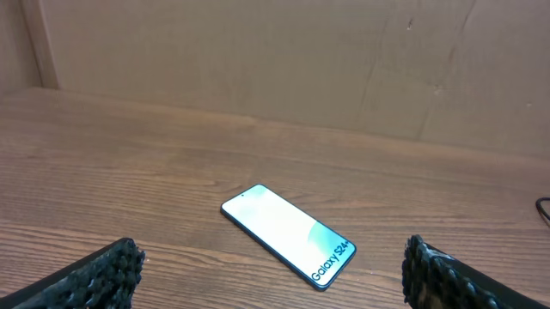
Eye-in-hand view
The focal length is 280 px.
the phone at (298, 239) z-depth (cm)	32
